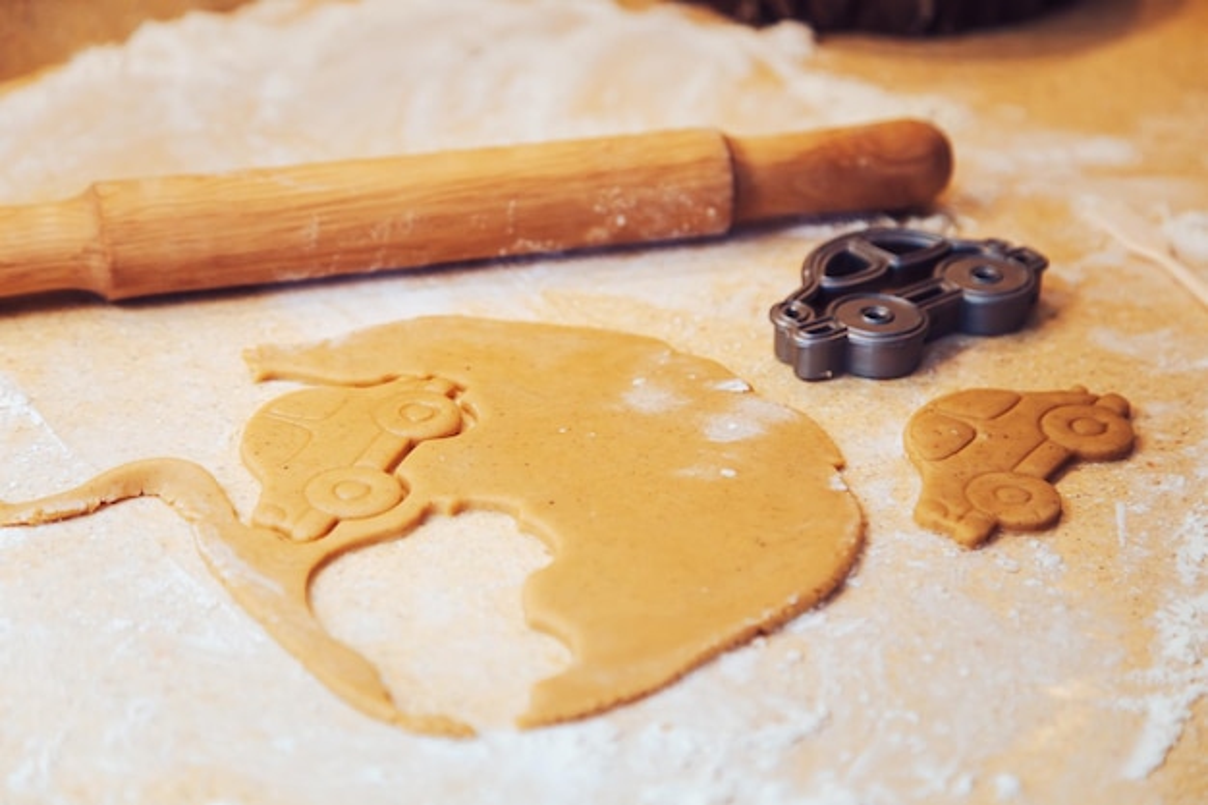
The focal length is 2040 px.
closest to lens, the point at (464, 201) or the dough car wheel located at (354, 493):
the dough car wheel located at (354, 493)
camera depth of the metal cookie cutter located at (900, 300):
538 millimetres
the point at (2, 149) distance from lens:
658 millimetres
